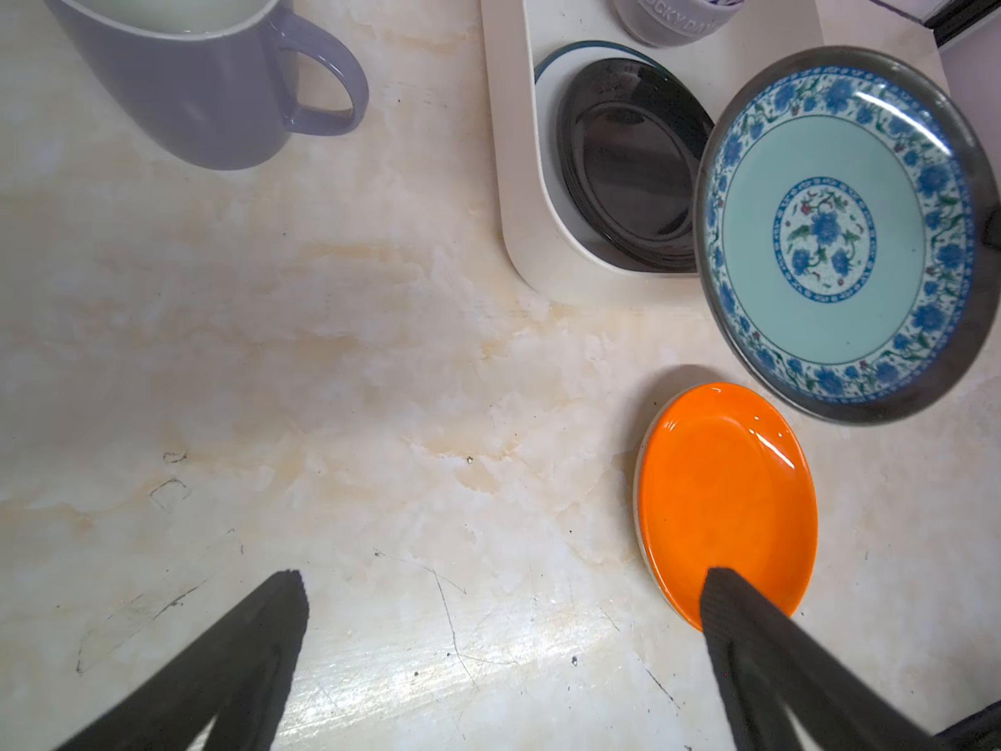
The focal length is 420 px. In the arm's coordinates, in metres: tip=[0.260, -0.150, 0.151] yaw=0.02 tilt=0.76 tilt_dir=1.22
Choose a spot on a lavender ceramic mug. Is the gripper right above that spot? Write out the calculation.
Lavender ceramic mug: at (198, 85)
Going straight down, the gripper lands at: (407, 525)
Gap right in the image ~ -0.100 m
Gap up in the image ~ 0.166 m
Image right, in the arm's axes = (cos(yaw), sin(yaw)) = (cos(0.02), sin(0.02)) = (1.000, 0.020)
Image up, in the arm's axes = (-sin(yaw), cos(yaw)) = (-0.020, 1.000)
Move = gap right * image right + gap up * image up = -0.100 * (1.000, 0.020) + 0.166 * (-0.020, 1.000) = (-0.103, 0.164) m
Goal = tip + move = (0.260, -0.150) + (-0.103, 0.164) = (0.157, 0.014) m
Distance to move = sqrt((-0.103)**2 + 0.164**2) = 0.194 m
Lined up (within 0.02 m)? 0.194 >= 0.02, so no
